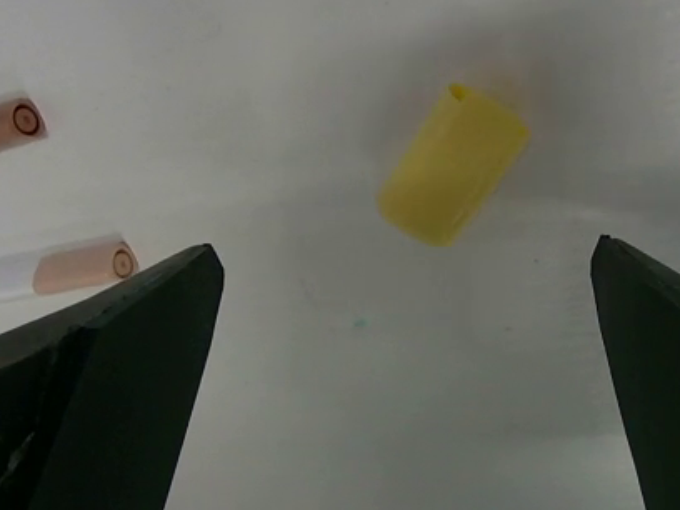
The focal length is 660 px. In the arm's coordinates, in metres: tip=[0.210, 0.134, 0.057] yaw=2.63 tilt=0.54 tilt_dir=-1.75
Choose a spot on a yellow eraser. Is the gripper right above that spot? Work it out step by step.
Yellow eraser: at (470, 137)
Where the gripper would land: (428, 207)
Gap right in the picture ≈ 0.012 m
Gap up in the picture ≈ 0.020 m
Picture right, in the arm's axes = (cos(yaw), sin(yaw)) = (cos(2.63), sin(2.63)) = (-0.872, 0.490)
Picture up, in the arm's axes = (-sin(yaw), cos(yaw)) = (-0.490, -0.872)
Move = gap right × picture right + gap up × picture up = 0.012 × (-0.872, 0.490) + 0.020 × (-0.490, -0.872) = (-0.020, -0.012) m
Target = tip + move = (0.210, 0.134) + (-0.020, -0.012) = (0.190, 0.122) m
Length of the move = √((-0.020)² + (-0.012)²) = 0.023 m
Lined up (within 0.02 m)? 0.023 ≥ 0.02, so no
